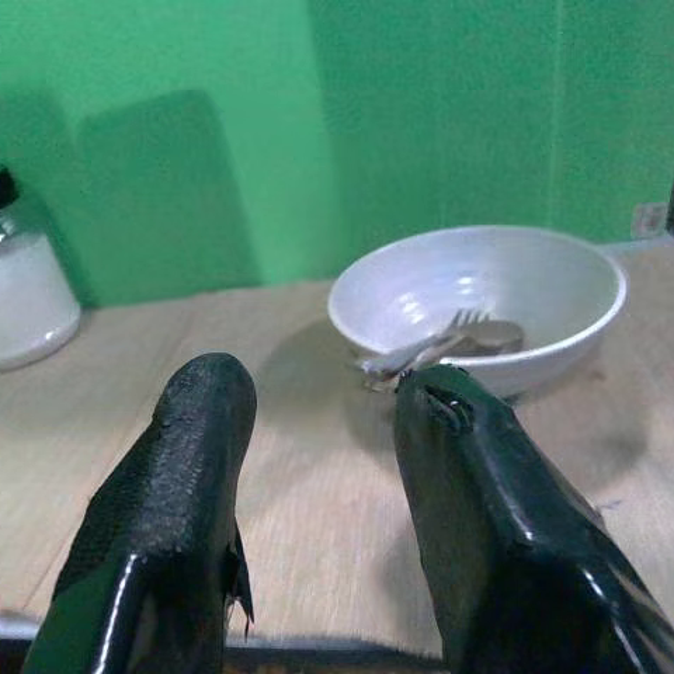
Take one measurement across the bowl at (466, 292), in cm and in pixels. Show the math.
Actual span ≈ 14.2 cm
Edges: (361, 258), (600, 337)
Span in the image = √((600 - 361)² + (337 - 258)²) = 252 px
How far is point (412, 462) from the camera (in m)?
0.090
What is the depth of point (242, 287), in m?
0.492
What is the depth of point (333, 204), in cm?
43.8
